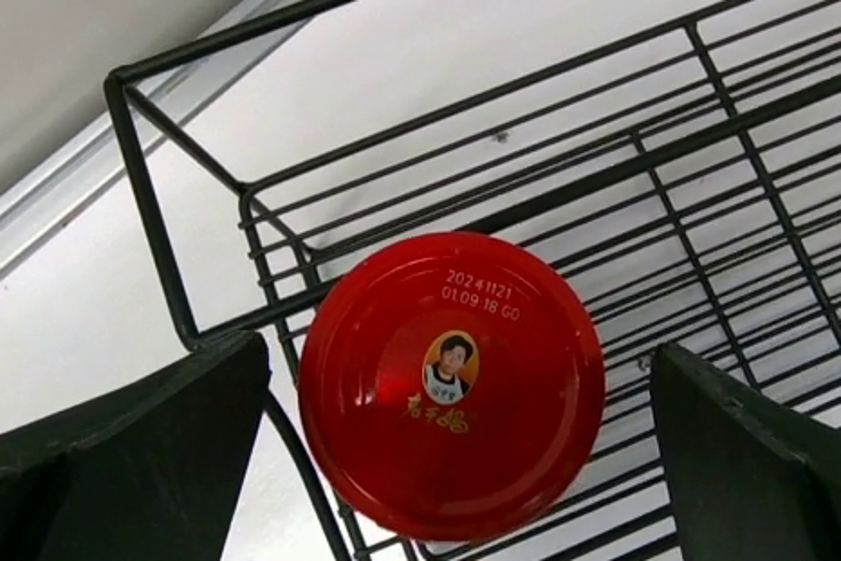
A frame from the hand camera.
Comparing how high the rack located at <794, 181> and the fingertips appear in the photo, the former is higher.
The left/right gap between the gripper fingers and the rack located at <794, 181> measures 19.9 cm to the right.
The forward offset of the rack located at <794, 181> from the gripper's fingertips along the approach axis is 24.6 cm.
